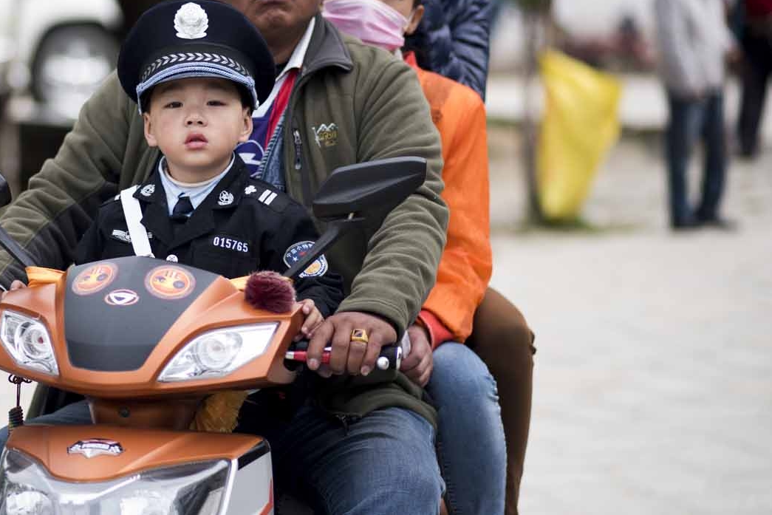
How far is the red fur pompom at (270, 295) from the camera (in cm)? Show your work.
Endpoints: (244, 292), (295, 292)
Actual size ~ 7.9 cm
Size in pixels = 295 - 244 = 51 px
Focal length ~ 3090 px
Distance from the camera = focal length * actual size / size in pixels = 3090 * 7.9 / 51 = 478.6 cm
